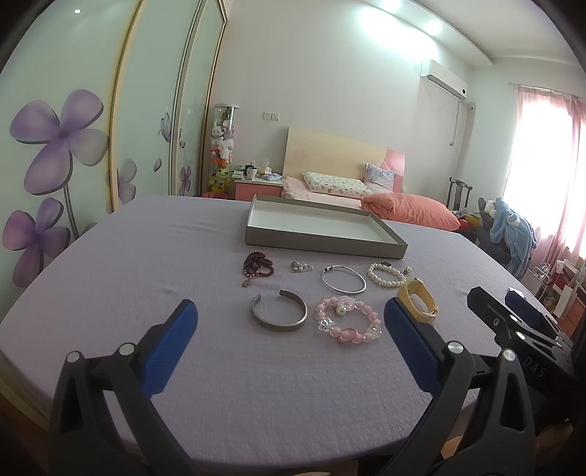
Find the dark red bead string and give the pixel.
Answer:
(258, 264)

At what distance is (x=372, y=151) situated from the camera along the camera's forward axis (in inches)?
93.38

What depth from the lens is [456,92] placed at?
201.5 centimetres

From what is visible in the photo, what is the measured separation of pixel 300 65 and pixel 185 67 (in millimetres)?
1350

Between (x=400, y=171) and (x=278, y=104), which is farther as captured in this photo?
(x=400, y=171)

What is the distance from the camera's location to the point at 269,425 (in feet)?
0.44

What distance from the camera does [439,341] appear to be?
6.7 centimetres

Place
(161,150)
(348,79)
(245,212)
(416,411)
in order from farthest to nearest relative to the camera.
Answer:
(348,79) > (161,150) > (245,212) > (416,411)

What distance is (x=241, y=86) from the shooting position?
1922 mm

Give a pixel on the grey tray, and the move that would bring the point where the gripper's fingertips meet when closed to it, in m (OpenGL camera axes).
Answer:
[322,244], offset (0.056, 0.025, -0.272)

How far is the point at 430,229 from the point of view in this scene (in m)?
0.70

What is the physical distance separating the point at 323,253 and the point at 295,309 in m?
0.16

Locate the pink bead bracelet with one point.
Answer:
[348,320]

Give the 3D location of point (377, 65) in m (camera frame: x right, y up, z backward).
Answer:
(1.024, 2.073, -1.948)

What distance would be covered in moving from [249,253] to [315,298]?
0.460 ft

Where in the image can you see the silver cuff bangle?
(279, 314)

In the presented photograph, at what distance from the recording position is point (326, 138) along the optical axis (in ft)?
7.39

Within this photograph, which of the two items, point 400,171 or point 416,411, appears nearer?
point 416,411

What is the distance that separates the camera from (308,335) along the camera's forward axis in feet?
0.76

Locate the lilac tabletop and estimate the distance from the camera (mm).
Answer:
(154, 256), 306 mm

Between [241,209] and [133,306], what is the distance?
37.5 cm

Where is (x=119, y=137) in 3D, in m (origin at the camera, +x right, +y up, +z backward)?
(-0.748, 0.442, -0.685)
